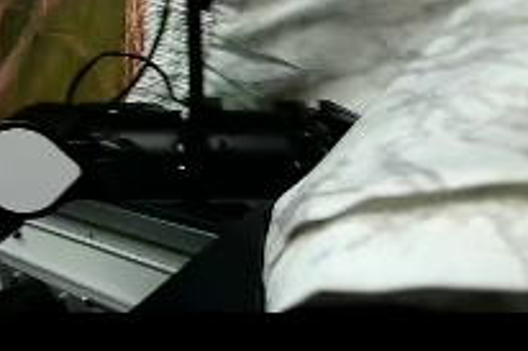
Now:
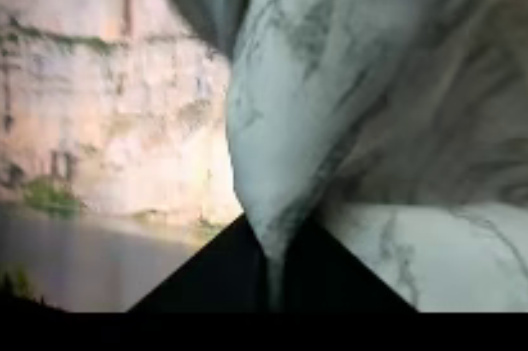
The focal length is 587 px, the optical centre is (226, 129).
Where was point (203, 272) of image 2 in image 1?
on the gripper
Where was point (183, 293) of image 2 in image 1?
on the gripper
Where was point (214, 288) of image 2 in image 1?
on the gripper
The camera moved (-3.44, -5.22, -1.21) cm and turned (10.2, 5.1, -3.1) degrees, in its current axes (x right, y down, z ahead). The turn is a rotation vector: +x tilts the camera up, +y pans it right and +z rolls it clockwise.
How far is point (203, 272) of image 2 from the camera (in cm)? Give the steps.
In image 1: it moves with the camera, so can't triangulate
Estimated depth ≈ 11.7 cm
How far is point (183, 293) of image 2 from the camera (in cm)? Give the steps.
In image 1: it moves with the camera, so can't triangulate
Estimated depth ≈ 10.9 cm
